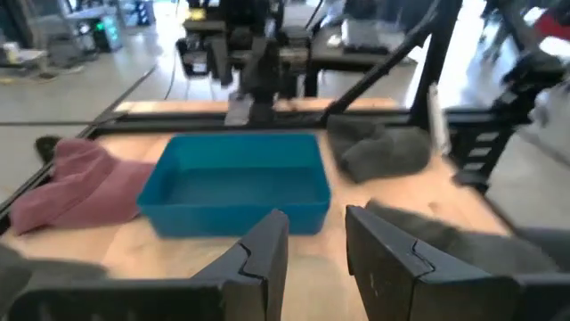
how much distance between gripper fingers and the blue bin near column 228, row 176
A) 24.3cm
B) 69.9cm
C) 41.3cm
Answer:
C
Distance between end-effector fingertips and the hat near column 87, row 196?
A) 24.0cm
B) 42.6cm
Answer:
B
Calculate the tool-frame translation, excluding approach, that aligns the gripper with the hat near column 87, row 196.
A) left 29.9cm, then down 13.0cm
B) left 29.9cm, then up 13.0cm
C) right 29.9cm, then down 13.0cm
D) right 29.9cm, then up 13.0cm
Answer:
A
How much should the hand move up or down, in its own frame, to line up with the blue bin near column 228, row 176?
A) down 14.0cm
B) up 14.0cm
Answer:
A
